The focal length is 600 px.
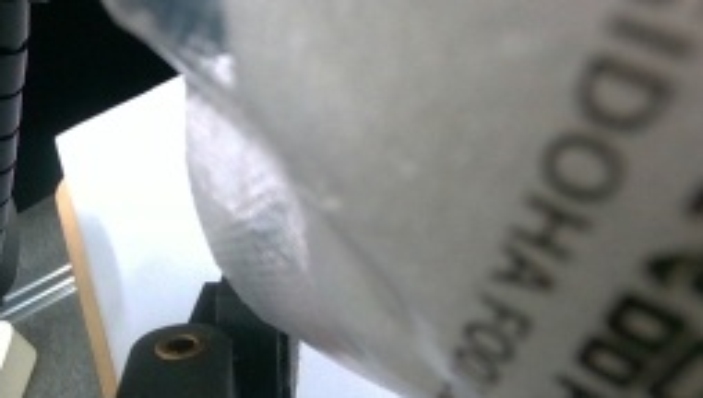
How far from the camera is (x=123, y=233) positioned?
0.992 feet

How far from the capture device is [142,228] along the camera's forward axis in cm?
30.2

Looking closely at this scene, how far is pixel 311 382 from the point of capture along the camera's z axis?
225 millimetres

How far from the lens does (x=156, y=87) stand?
391 mm

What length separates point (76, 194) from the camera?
1.091 feet

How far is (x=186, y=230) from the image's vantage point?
0.29 m

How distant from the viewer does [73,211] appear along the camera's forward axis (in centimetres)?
32.4

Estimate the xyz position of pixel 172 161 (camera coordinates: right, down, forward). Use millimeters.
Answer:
(-100, -21, 332)

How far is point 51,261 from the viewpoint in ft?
4.12

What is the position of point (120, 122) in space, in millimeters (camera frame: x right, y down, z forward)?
(-143, -47, 368)

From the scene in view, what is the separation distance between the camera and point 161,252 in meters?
0.29
